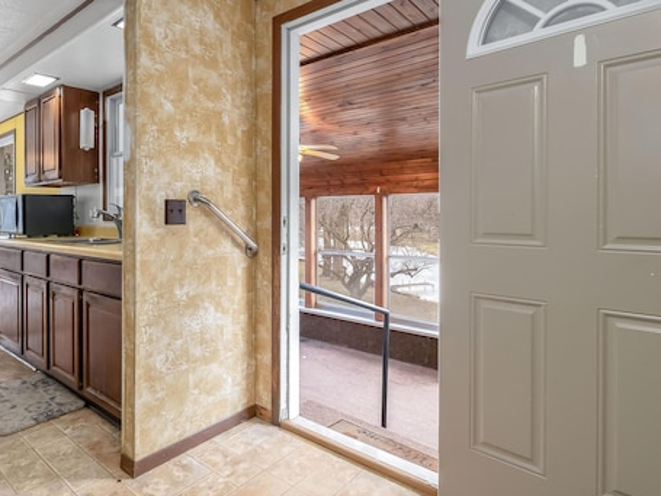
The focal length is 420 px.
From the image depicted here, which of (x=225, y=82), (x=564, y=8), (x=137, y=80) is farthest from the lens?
(x=225, y=82)

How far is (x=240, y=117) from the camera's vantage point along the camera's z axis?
84.4 inches

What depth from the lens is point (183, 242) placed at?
6.24 ft

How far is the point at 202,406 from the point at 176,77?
155 cm

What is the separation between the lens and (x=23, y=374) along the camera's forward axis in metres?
2.79

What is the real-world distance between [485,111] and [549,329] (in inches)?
29.5

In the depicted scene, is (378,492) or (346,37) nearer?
(378,492)

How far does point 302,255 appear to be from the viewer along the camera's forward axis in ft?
23.4

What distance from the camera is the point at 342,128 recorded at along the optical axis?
4.38m

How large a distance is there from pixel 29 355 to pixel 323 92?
2928 mm

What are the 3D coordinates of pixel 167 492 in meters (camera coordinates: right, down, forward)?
(-0.65, 0.97, 1.68)

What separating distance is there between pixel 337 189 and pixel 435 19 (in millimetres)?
3954

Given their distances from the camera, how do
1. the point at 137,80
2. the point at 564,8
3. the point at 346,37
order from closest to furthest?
the point at 564,8 → the point at 137,80 → the point at 346,37

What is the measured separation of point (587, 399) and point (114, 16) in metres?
2.73

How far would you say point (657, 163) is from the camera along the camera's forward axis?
1256mm

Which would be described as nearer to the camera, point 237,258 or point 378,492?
point 378,492

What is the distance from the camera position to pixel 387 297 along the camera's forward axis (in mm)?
6364

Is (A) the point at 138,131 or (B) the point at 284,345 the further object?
(B) the point at 284,345

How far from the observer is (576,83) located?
4.39ft

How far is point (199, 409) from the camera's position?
6.65ft

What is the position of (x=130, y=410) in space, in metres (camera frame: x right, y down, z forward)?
(-0.86, 0.70, 1.77)

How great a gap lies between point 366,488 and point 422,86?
264 cm

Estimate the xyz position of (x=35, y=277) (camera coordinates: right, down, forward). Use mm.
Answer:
(-1984, 195, 2670)
